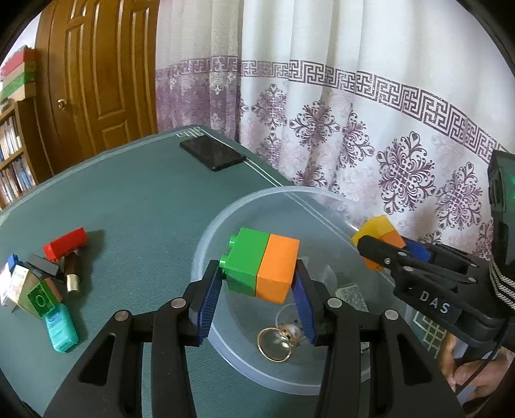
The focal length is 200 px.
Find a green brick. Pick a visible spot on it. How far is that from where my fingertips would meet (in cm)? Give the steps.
Where the fingertips would meet: at (254, 266), depth ≈ 13.1 cm
Green brick: at (240, 264), depth ≈ 10.7 cm
Ahead = object depth − fingertip depth = 10.7 − 13.1 = -2.4 cm
Right of the fingertips ≈ -0.7 cm
Down from the fingertips ≈ -0.7 cm
Distance = √(ahead² + right² + down²) = √((-2.4)² + (-0.7)² + (-0.7)²) = 2.6 cm
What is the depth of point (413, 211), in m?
0.258
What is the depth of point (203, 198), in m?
0.287
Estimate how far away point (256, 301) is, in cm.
17.7
